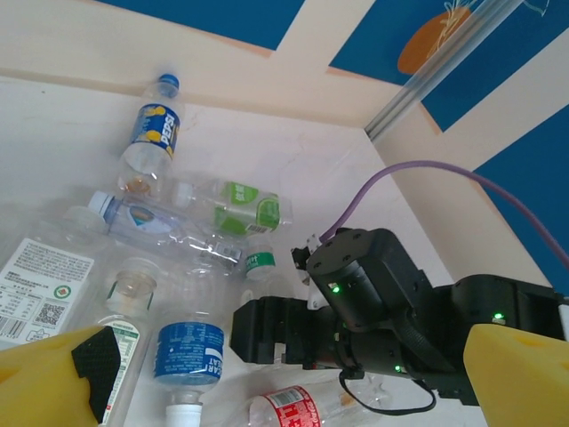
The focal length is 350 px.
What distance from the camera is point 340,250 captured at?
26.0cm

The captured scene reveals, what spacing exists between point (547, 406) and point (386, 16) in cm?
67.1

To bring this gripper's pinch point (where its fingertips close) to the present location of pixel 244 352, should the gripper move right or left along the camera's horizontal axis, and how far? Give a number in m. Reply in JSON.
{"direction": "left", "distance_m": 0.041}

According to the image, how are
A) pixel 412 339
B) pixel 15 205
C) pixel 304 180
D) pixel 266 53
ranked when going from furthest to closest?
pixel 304 180 > pixel 266 53 > pixel 15 205 > pixel 412 339

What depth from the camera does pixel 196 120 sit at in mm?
575

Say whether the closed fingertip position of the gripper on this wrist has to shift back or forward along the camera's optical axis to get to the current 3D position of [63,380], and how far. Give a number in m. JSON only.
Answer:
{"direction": "back", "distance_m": 0.020}

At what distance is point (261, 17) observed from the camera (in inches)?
20.15

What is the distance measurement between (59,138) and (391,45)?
592mm

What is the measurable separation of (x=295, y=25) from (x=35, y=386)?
0.586 meters

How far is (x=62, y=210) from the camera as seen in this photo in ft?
1.255

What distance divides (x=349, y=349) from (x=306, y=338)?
53mm

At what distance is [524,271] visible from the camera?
26.53 inches

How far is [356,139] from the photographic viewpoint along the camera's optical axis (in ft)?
2.697

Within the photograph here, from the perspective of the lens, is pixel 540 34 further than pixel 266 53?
Yes

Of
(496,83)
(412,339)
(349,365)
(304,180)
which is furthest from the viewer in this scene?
(496,83)

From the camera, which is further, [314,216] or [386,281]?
[314,216]

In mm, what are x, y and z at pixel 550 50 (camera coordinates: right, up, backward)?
(480, 294, -626)

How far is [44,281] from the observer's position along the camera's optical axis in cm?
29.3

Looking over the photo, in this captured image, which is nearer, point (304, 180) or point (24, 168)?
point (24, 168)

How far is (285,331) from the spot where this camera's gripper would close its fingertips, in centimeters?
24.4

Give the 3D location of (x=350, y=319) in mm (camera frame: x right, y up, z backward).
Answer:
(48, -78, -255)

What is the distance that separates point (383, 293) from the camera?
0.240 meters

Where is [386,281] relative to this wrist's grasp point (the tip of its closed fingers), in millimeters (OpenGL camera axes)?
(67, -11, -142)

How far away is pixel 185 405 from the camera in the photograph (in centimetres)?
30.1

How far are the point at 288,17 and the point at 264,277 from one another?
0.390 metres

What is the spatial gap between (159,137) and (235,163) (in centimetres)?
15.4

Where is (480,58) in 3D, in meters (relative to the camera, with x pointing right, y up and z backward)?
(0.404, 0.320, -0.715)
